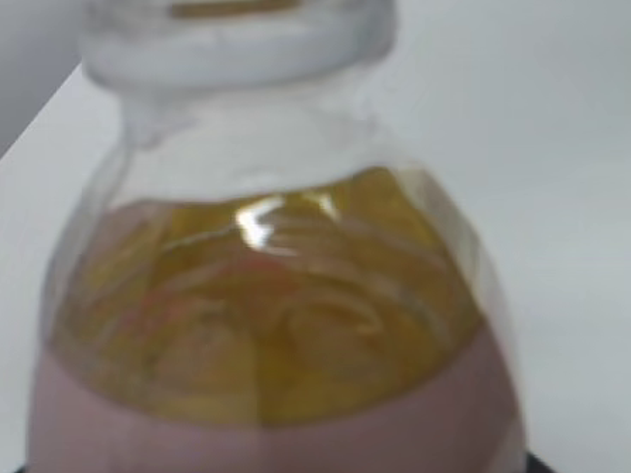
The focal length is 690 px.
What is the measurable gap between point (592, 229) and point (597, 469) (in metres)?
0.094

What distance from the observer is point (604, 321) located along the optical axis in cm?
24.7

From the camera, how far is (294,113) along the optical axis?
1.338 feet

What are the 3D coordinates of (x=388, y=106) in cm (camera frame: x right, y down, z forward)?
(3.7, -6.6, 35.8)

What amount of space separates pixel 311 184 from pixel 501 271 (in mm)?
124

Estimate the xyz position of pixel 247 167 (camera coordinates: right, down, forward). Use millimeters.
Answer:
(-38, -39, 390)

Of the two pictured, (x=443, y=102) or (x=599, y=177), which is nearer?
(x=599, y=177)

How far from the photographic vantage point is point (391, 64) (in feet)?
1.243

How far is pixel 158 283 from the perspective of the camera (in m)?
0.343

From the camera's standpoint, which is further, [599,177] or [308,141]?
[308,141]

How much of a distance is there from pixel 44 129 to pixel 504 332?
0.337 meters

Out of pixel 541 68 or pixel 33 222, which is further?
pixel 33 222

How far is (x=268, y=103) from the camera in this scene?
422 millimetres

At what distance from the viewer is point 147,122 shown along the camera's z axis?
44.3cm

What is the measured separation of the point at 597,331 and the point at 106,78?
1.237 ft

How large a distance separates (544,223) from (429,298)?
53 millimetres

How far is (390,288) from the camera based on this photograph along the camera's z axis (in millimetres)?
303

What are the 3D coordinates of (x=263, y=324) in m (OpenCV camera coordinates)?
(-0.024, 0.040, 0.312)

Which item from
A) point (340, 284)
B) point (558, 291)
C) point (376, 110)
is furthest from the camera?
point (376, 110)

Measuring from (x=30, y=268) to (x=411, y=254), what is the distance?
0.205m

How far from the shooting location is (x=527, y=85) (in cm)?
33.5

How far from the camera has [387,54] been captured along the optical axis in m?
0.395

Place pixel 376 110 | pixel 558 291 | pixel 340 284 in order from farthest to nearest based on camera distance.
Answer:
pixel 376 110, pixel 340 284, pixel 558 291
